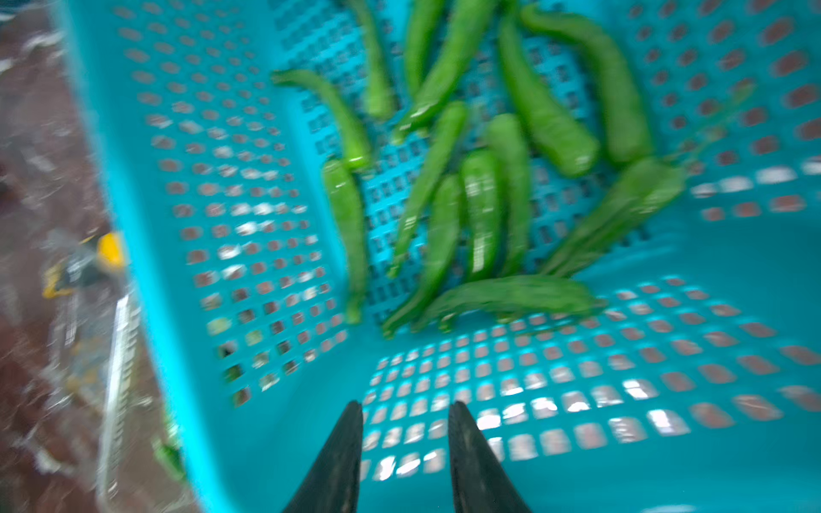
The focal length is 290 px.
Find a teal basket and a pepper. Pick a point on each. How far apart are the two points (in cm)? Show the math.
Teal basket: pixel (654, 408), depth ≈ 9.4 cm
Pepper: pixel (446, 209), depth ≈ 16.3 cm
Gap across the image ≈ 9.2 cm
Depth gap = 16.3 - 9.4 = 6.9 cm
Distance = sqrt(gap across the image^2 + depth gap^2) = sqrt(9.2^2 + 6.9^2) = 11.5 cm
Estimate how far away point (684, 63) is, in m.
0.122
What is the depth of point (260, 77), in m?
0.198
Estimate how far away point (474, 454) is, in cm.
7.1
